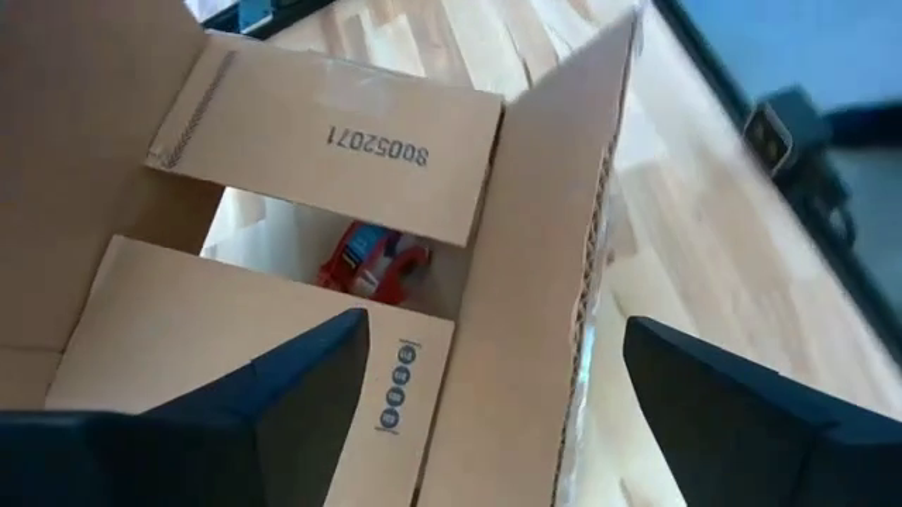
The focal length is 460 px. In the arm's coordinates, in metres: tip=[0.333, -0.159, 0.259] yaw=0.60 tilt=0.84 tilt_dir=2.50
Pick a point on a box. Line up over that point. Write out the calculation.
Box: at (164, 113)
Spot straight below the gripper: (593, 425)
Offset right in the picture: about -0.203 m
Offset up in the picture: about 0.160 m
Picture right, in the arm's axes = (cos(yaw), sin(yaw)) = (cos(0.60), sin(0.60)) = (0.825, 0.565)
Picture up, in the arm's axes = (-sin(yaw), cos(yaw)) = (-0.565, 0.825)
Move = offset right * picture right + offset up * picture up = -0.203 * (0.825, 0.565) + 0.160 * (-0.565, 0.825) = (-0.258, 0.017) m
Goal = tip + move = (0.333, -0.159) + (-0.258, 0.017) = (0.075, -0.142) m
Distance to move = sqrt((-0.258)^2 + 0.017^2) = 0.259 m
Lined up already (within 0.02 m)? 0.259 >= 0.02, so no
